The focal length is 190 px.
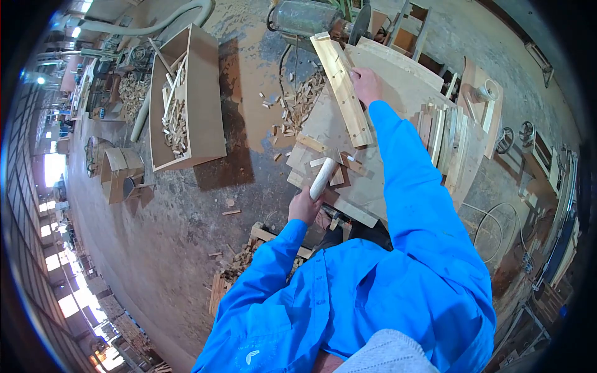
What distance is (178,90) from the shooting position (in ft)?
4.271

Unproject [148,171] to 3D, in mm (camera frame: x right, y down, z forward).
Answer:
(-1991, -222, 1939)

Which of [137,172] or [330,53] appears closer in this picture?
[330,53]

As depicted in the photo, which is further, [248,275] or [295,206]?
[295,206]

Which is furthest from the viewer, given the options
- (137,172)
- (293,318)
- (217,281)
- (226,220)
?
(137,172)

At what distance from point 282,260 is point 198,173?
164.5cm

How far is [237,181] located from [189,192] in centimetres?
68.1

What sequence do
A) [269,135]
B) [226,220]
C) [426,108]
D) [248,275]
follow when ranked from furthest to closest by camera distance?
[226,220]
[269,135]
[426,108]
[248,275]

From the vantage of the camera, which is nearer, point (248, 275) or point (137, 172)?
point (248, 275)

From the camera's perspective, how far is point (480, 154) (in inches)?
17.55

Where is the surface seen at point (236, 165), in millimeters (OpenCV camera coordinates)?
(-553, -193, 1598)

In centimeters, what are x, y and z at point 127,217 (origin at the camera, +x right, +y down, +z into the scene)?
(-306.3, 52.8, 235.4)

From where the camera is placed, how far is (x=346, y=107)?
540mm

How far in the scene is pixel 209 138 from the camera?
1493mm

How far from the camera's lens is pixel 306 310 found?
25.6 cm

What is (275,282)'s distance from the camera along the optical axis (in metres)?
0.412

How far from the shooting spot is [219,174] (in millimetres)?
1657

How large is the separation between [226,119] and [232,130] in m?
0.142

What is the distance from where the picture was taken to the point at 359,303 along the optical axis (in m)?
0.219

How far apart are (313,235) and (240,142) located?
1.001 metres

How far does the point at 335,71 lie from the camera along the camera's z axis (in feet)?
1.712

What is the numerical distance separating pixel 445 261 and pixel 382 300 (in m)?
0.098

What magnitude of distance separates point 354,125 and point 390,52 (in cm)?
33.2
